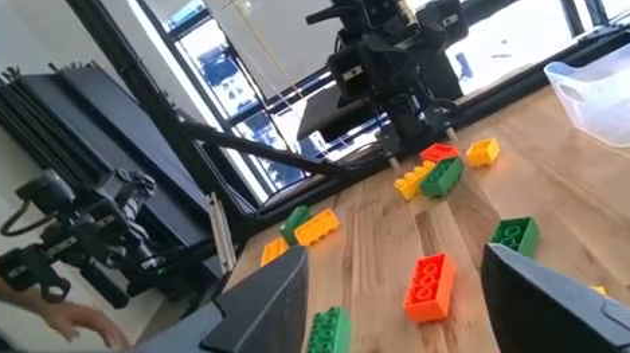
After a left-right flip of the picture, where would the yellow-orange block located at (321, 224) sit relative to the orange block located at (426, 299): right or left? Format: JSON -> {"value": "right"}
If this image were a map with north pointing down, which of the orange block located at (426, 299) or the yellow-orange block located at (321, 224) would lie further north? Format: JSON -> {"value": "the orange block"}
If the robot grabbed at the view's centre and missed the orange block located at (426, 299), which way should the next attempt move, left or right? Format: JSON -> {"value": "right"}
